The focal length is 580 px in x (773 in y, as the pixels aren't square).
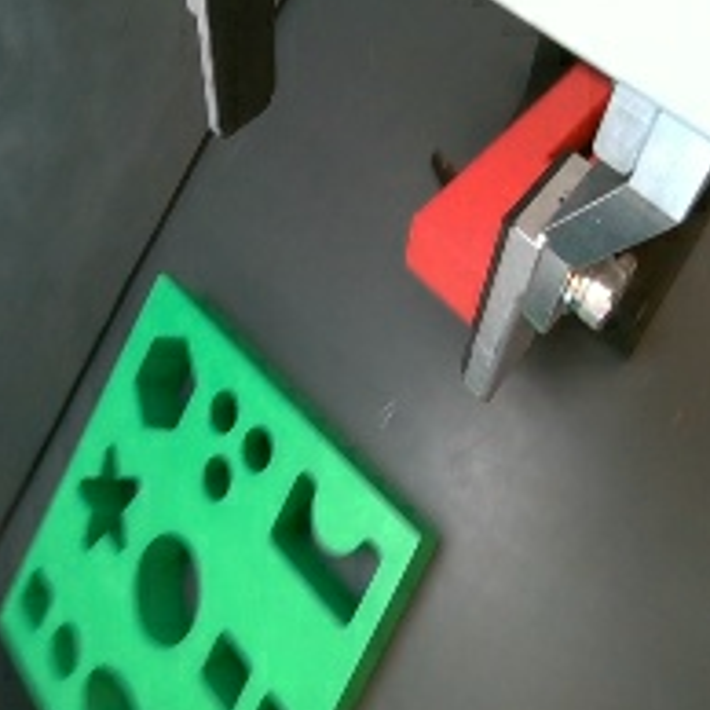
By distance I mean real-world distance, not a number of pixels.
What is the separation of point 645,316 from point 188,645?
0.997ft

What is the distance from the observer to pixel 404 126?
0.405 metres

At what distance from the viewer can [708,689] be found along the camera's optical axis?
300 millimetres

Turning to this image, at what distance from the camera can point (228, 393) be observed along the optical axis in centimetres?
37.6

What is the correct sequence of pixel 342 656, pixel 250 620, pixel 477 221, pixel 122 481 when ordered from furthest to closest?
1. pixel 122 481
2. pixel 250 620
3. pixel 342 656
4. pixel 477 221

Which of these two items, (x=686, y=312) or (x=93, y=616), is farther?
(x=93, y=616)

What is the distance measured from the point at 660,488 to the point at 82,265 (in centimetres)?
42.5

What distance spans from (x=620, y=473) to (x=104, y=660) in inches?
13.04

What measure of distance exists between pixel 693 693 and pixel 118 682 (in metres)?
0.356

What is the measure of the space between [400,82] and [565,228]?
0.333 metres

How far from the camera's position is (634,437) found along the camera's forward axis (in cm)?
32.7

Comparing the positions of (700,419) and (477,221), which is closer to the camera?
(477,221)

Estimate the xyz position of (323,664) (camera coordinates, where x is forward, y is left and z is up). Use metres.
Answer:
(0.319, 0.018, -0.128)

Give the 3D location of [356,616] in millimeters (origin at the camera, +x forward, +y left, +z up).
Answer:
(317, -1, -107)

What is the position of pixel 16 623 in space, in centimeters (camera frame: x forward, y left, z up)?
(40.3, 24.7, -14.8)

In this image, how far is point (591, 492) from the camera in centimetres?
33.1

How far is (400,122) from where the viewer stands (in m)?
0.407

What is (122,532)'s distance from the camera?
0.395 m

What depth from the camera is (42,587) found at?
1.369 ft

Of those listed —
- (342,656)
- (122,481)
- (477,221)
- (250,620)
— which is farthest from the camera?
(122,481)

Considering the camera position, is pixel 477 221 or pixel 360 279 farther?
pixel 360 279

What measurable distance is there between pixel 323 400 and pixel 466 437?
0.323 ft

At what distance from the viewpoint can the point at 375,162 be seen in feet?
1.343
